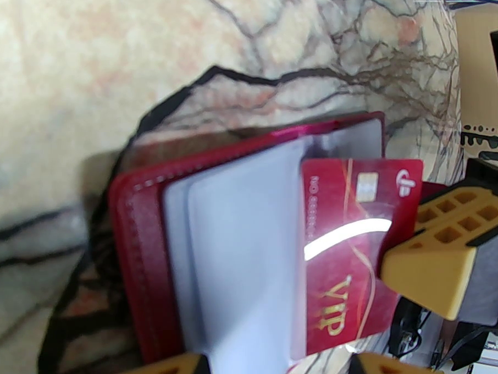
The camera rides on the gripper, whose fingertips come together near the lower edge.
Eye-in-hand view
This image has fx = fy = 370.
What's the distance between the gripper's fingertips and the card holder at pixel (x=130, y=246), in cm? Around 4.7 centimeters, I'd say.
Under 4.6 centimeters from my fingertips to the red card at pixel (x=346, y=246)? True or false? False.
